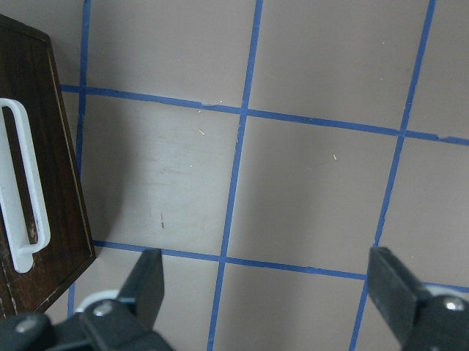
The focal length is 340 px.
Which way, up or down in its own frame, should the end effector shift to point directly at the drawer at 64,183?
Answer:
Go down.
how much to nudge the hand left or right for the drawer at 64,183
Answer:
26.2 cm left, approximately.
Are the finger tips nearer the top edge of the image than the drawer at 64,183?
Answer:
No.
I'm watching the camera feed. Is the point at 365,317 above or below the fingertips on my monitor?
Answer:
In the image, the point at 365,317 is below the fingertips.
